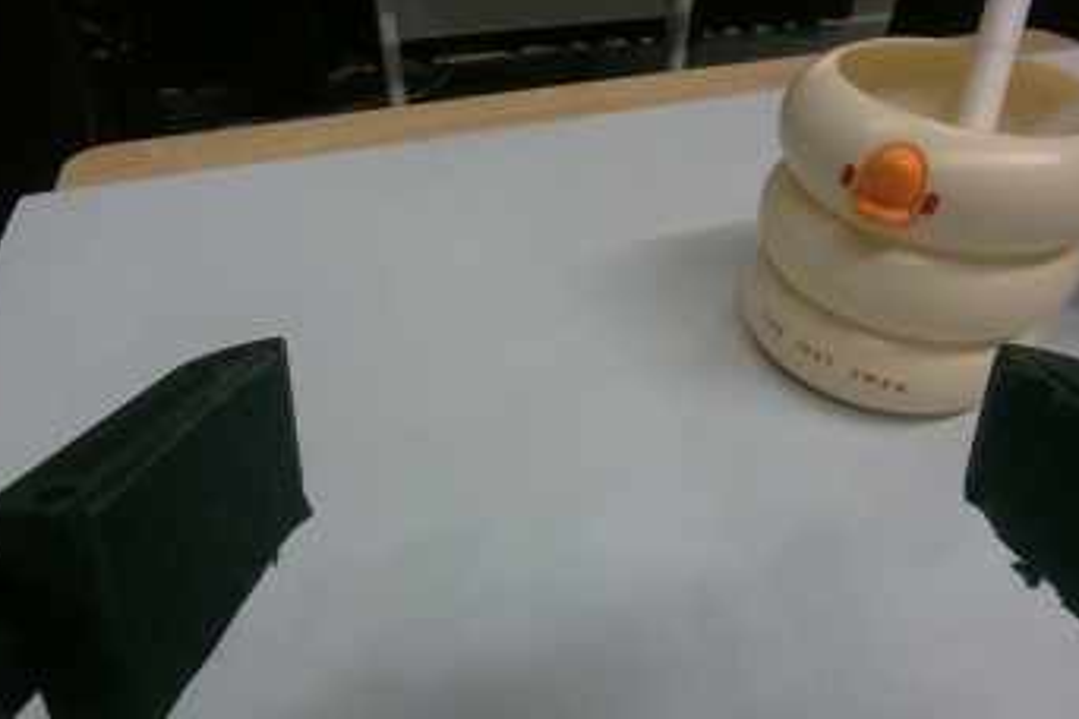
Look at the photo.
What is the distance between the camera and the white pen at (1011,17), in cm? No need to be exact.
about 21 cm
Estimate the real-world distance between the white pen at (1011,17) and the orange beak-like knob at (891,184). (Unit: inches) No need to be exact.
about 3 in
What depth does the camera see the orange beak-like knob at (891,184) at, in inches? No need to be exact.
about 7 in
